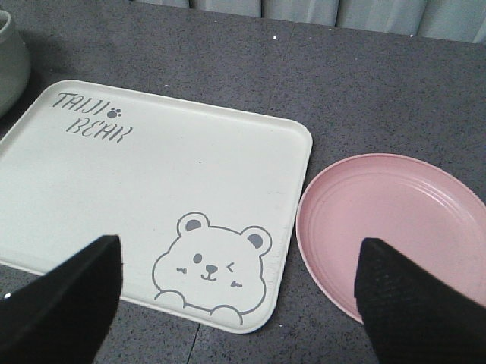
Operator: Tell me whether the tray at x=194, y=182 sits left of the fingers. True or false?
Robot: true
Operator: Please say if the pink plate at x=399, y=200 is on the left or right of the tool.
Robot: right
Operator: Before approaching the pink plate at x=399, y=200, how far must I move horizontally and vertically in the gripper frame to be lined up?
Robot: right 17.4cm / down 11.0cm
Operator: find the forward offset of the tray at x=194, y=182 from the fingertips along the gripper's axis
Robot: 30.8cm
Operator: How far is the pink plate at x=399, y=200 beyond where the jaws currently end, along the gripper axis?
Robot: 27.3cm
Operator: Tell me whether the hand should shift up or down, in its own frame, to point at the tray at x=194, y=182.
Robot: down
